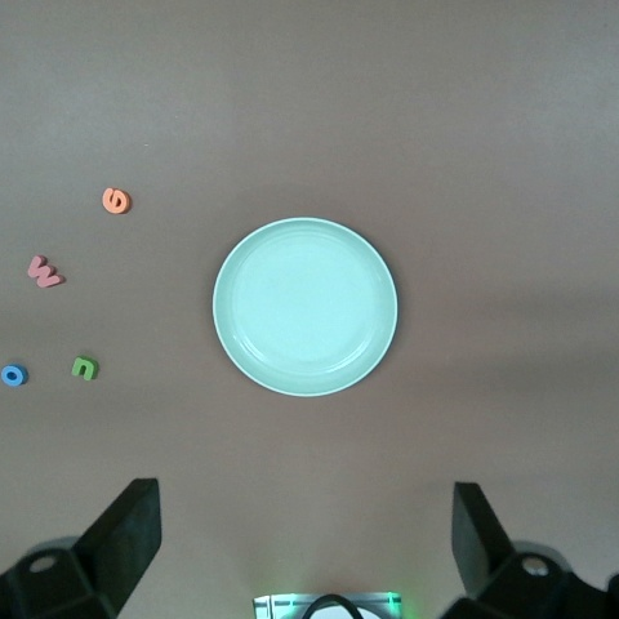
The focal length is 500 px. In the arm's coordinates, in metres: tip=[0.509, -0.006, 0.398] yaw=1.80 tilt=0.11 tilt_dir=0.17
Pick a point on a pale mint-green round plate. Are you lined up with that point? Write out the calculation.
Pale mint-green round plate: at (304, 290)
Where the gripper would land: (332, 285)
Error right in the picture ~ -0.030 m
Error up in the picture ~ -0.005 m
Picture right, in the arm's axes = (cos(yaw), sin(yaw)) = (cos(1.80), sin(1.80)) = (-0.227, 0.974)
Picture up, in the arm's axes = (-sin(yaw), cos(yaw)) = (-0.974, -0.227)
Move = error right * picture right + error up * picture up = -0.030 * (-0.227, 0.974) + (-0.005) * (-0.974, -0.227) = (0.012, -0.028) m
Target = tip + move = (0.509, -0.006) + (0.012, -0.028) = (0.521, -0.034) m
Length of the move = sqrt(0.012**2 + (-0.028)**2) = 0.030 m
Lined up (within 0.02 m)? 0.030 >= 0.02, so no
